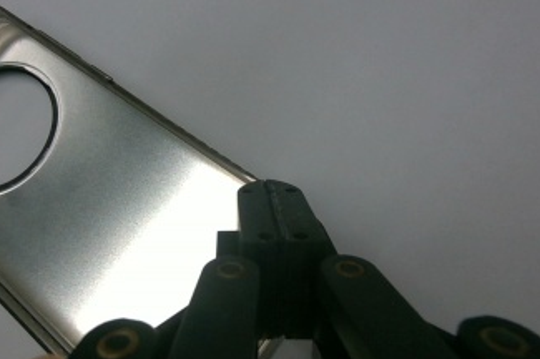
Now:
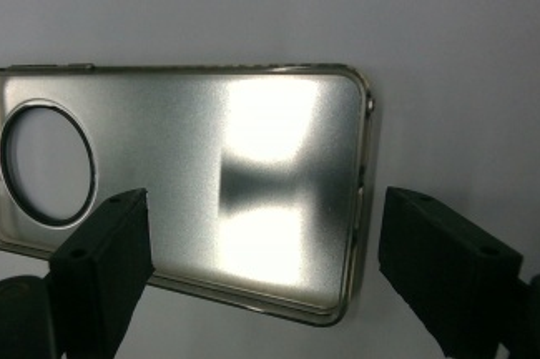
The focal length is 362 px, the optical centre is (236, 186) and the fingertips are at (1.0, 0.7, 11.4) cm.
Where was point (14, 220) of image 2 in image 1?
out of view
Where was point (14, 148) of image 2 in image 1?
out of view
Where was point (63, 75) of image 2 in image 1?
[79, 69]
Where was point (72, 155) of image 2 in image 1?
[27, 136]
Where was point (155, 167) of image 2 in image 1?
[99, 197]
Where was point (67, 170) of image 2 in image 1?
[10, 146]
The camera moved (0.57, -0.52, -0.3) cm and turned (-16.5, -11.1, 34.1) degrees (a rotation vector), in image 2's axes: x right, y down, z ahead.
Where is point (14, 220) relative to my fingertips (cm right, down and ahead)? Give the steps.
Same point in image 1: out of view, so can't triangulate
Estimated depth: about 17.6 cm
Right of the camera = (x - centre x) * depth / focal length = (14 - 236) * 17.6 / 362 = -10.8 cm
Down from the camera = (y - centre y) * depth / focal length = (220 - 186) * 17.6 / 362 = 1.7 cm
Offset = (right, down, depth) - fingertips = (-10.8, 1.7, 17.6) - (1.0, 0.7, 11.4) = (-11.8, 1.0, 6.2) cm
Would closing now pinch that exact spot? no
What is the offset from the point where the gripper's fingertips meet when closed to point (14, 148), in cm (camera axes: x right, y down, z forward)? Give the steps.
Same point in image 1: out of view, so can't triangulate
Estimated depth: about 16.7 cm
Right of the camera: about -10.4 cm
Down from the camera: about -1.8 cm
Offset = (right, down, depth) - fingertips = (-10.4, -1.8, 16.7) - (1.0, 0.7, 11.4) = (-11.4, -2.5, 5.3) cm
Would closing now pinch that exact spot? no
